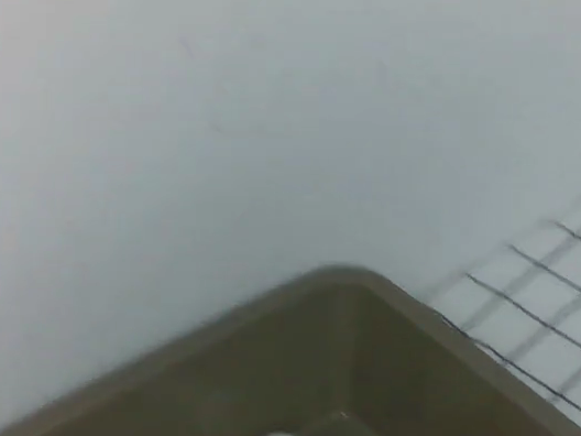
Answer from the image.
> Give me the depth of point (272, 261). [cm] Format: JSON
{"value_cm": 57.6}
> does the camera sit more than 25 cm from point (156, 434)
Format: JSON
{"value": true}
> Is point (154, 274) nearer to the point the photo was taken from than point (26, 152)? Format: JSON
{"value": false}
> please estimate depth for point (148, 213)
[cm] Format: JSON
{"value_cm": 49.3}
> Distance, point (491, 97) to point (154, 274)? [cm] Format: JSON
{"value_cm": 25.7}
> Which of point (183, 333) and point (491, 97) is at the greater distance from the camera? Format: JSON
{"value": "point (491, 97)"}
